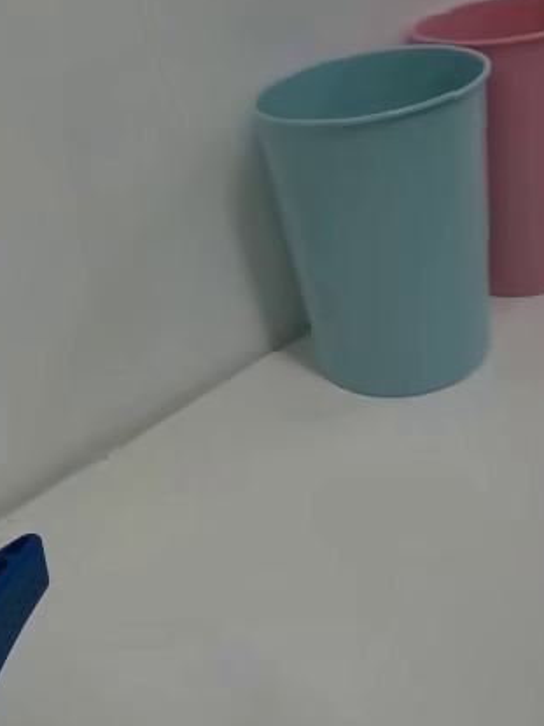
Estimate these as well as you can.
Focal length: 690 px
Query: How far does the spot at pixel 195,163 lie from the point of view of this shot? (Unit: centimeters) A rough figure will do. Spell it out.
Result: fifty-two centimetres
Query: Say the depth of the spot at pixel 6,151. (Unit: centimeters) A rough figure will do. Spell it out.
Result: forty-four centimetres
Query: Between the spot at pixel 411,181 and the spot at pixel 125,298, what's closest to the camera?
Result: the spot at pixel 411,181
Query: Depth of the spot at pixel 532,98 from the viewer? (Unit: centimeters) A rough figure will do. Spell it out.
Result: fifty centimetres
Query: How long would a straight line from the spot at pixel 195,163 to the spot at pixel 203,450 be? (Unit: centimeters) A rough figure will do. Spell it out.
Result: twenty-two centimetres
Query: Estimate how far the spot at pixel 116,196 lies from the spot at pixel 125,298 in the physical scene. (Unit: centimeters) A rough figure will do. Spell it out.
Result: eight centimetres
